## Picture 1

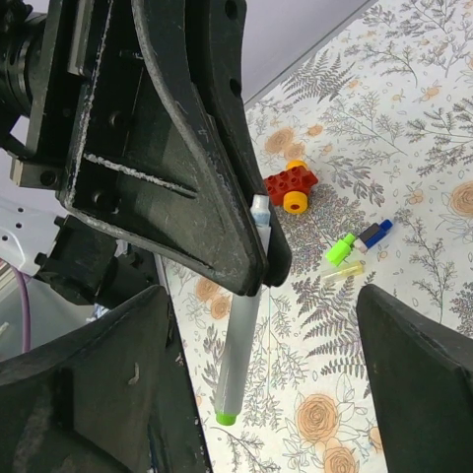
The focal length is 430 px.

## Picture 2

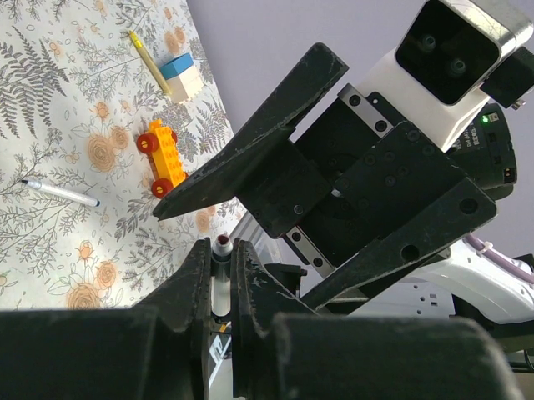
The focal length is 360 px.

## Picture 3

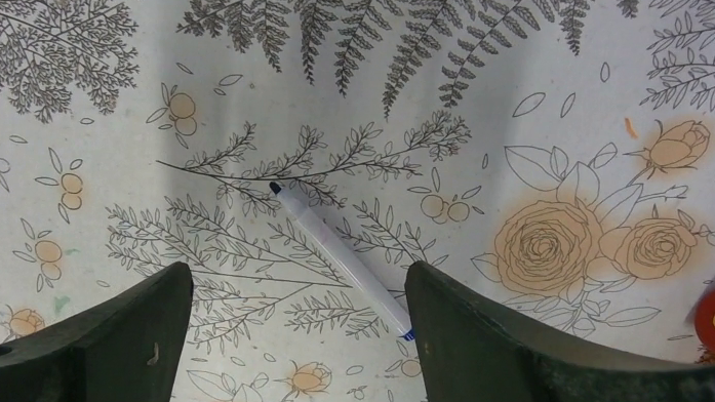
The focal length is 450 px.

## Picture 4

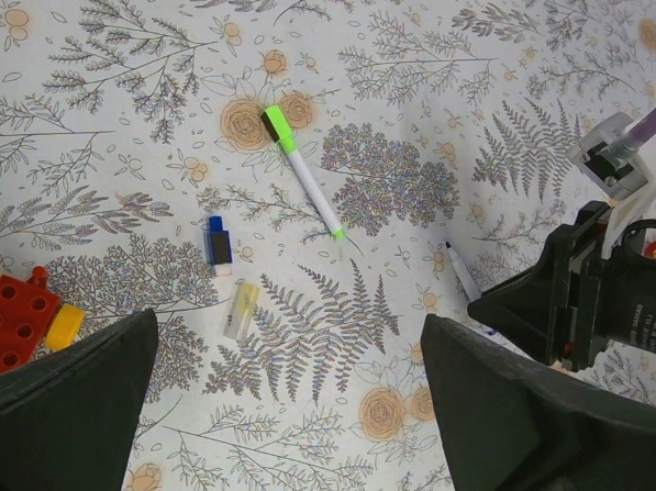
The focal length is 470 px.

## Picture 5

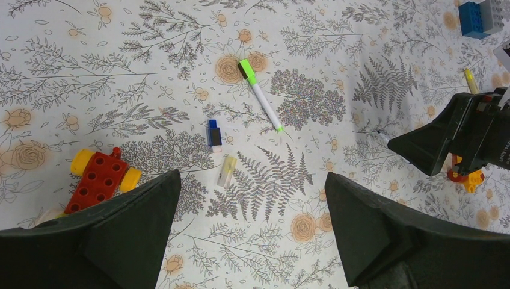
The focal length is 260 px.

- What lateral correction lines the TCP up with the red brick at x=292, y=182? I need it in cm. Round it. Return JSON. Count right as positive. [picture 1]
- {"right_cm": 3}
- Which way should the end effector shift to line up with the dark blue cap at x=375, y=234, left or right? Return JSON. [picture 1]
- {"value": "right"}
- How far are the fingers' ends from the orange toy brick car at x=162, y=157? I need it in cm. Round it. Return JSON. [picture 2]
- {"value_cm": 36}
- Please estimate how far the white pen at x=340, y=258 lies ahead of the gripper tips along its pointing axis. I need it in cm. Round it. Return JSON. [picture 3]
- {"value_cm": 2}
